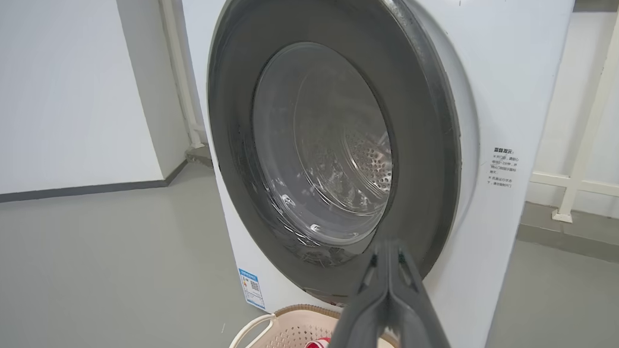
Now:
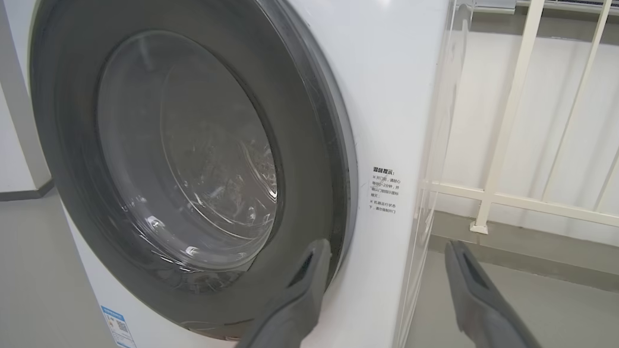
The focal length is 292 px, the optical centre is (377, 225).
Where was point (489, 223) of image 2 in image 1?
[574, 212]
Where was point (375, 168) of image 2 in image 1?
[496, 148]
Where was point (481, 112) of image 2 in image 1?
[568, 95]
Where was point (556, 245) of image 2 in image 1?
out of view
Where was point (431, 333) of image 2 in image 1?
[514, 314]
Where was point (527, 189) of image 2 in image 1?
[618, 175]
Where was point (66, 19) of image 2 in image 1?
[239, 37]
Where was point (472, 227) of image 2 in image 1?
[555, 216]
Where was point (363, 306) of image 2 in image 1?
[472, 270]
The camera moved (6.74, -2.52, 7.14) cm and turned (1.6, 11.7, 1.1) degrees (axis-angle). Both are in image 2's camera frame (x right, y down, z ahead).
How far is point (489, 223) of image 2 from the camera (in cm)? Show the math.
Match in image 1: (574, 212)
Lens distortion: small
With the camera's turn undone = (574, 212) rotated by (-1.6, -11.7, -1.1) degrees = (496, 218)
Shift in x = 496 - 489 = 7 px, too small to triangulate
Depth ~ 133.0 cm
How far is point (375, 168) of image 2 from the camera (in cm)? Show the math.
Match in image 1: (496, 148)
Lens distortion: small
With the camera's turn undone = (496, 148) rotated by (-1.6, -11.7, -1.1) degrees = (429, 159)
Shift in x = 429 - 375 = 54 px
Pixels from centre = 429 - 377 = 52 px
Depth = (focal length * move right - pixels from centre * move ahead) / shift = (292 * 6.74 - 52 * 7.14) / 54 = (1968.08 - 371.28) / 54 = 1596.8 / 54 = 29.6 cm
